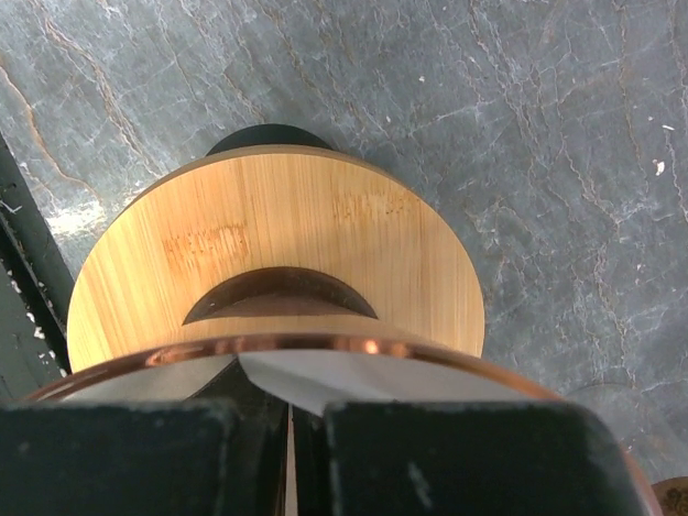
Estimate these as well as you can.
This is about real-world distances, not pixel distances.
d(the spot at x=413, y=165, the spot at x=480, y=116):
4.4 centimetres
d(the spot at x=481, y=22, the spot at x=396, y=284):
17.9 centimetres
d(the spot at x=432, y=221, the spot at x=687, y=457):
41.5 centimetres
